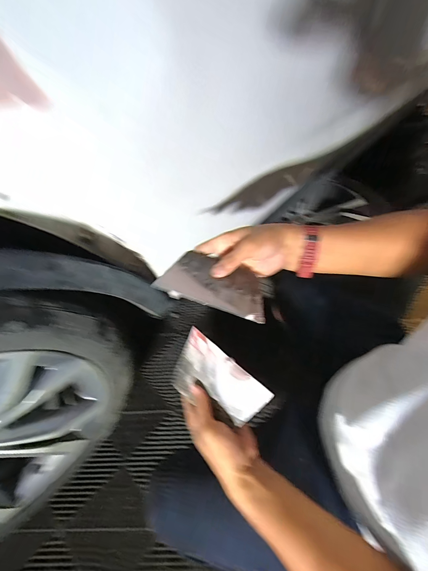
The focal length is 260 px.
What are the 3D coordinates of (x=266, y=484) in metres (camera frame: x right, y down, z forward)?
(0.070, 0.265, 0.344)

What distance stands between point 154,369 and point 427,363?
0.843 meters

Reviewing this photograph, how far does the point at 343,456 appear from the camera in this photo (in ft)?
1.223

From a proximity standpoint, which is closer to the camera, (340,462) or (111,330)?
(340,462)

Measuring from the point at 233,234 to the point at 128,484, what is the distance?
0.784 meters

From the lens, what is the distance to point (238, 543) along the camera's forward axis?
417 millimetres

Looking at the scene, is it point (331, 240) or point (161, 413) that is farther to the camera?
point (161, 413)

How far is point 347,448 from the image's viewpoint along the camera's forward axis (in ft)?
1.200

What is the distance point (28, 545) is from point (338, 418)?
91.6 centimetres

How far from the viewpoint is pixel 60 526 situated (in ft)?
2.244

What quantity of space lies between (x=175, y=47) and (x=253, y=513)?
839 millimetres

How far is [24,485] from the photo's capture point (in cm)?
63.1

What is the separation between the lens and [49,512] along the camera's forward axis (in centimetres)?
69.9

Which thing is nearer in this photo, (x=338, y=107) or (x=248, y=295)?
(x=248, y=295)

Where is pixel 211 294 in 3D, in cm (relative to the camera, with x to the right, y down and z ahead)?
(-0.4, 1.2, 33.9)

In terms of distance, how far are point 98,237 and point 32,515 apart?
2.703 feet

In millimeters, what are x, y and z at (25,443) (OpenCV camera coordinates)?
(-405, 339, 555)

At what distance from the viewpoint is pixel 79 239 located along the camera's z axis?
36.8 cm

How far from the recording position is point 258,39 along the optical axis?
0.468 m

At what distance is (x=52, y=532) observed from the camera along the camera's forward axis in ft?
2.224

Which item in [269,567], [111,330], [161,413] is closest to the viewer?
[269,567]

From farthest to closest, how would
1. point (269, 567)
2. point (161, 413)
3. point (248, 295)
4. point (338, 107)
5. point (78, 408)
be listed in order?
1. point (161, 413)
2. point (338, 107)
3. point (78, 408)
4. point (269, 567)
5. point (248, 295)

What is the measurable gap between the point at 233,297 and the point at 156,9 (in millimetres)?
563
